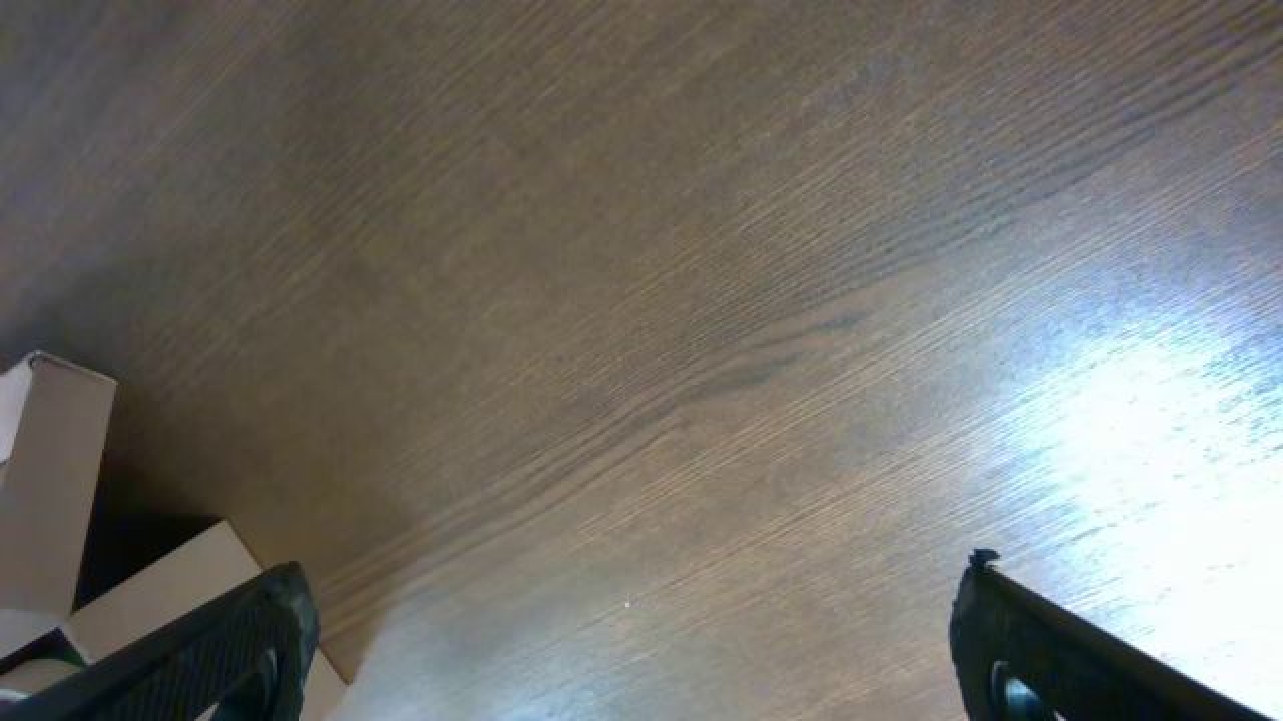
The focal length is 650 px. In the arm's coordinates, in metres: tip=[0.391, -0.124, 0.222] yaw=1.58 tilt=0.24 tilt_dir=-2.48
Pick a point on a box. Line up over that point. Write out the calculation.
Box: pixel (55, 397)
Spot straight below the gripper: (707, 319)
Error right in the image ~ -0.342 m
Error up in the image ~ -0.047 m
Image right, in the arm's axes = (cos(yaw), sin(yaw)) = (cos(1.58), sin(1.58)) = (-0.009, 1.000)
Image up, in the arm's axes = (-sin(yaw), cos(yaw)) = (-1.000, -0.009)
Move = error right * image right + error up * image up = -0.342 * (-0.009, 1.000) + (-0.047) * (-1.000, -0.009) = (0.050, -0.342) m
Goal = tip + move = (0.391, -0.124) + (0.050, -0.342) = (0.441, -0.466) m
Length of the move = sqrt(0.050**2 + (-0.342)**2) = 0.346 m
Lined up before moving (within 0.02 m)? 0.346 >= 0.02, so no
